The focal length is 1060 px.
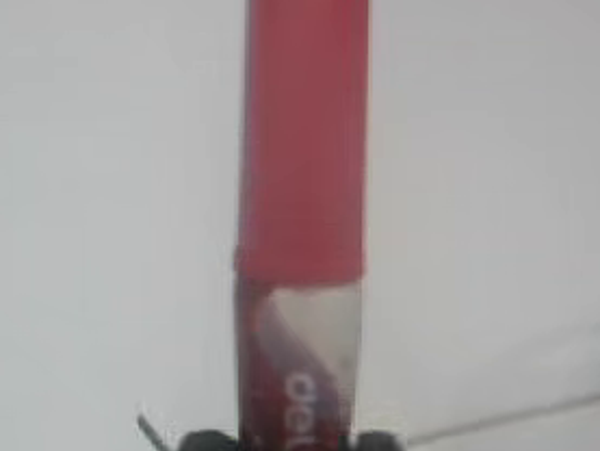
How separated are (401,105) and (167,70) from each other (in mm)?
134

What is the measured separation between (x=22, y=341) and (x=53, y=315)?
0.72 inches

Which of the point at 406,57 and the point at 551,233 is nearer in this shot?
the point at 551,233

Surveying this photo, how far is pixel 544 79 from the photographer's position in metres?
0.629

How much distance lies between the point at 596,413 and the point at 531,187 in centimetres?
15.0

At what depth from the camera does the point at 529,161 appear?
1.843 ft

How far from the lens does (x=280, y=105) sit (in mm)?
105

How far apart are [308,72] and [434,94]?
51.2cm

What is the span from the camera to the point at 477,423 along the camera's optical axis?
42.1 cm

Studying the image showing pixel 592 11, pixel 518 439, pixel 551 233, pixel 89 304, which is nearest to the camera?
pixel 518 439

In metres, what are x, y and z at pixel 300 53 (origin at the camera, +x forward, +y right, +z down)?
(0.105, 0.000, -0.017)

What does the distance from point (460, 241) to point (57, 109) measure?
8.89 inches

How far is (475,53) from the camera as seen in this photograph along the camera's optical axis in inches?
25.44

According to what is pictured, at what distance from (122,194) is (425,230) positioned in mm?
148

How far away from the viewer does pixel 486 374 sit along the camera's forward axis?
0.441m

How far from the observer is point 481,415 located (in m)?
0.423

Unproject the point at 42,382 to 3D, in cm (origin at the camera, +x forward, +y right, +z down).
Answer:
(41.9, -10.2, 6.2)

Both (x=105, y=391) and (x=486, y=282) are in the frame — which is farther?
(x=486, y=282)

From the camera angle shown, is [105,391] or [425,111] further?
[425,111]

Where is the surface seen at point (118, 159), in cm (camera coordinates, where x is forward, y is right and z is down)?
(53.7, -9.2, -3.4)

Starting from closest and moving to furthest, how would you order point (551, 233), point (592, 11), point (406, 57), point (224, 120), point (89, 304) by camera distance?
1. point (89, 304)
2. point (551, 233)
3. point (224, 120)
4. point (406, 57)
5. point (592, 11)

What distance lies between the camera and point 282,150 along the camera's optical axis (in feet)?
0.345

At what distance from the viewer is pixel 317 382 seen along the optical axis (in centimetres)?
10.7
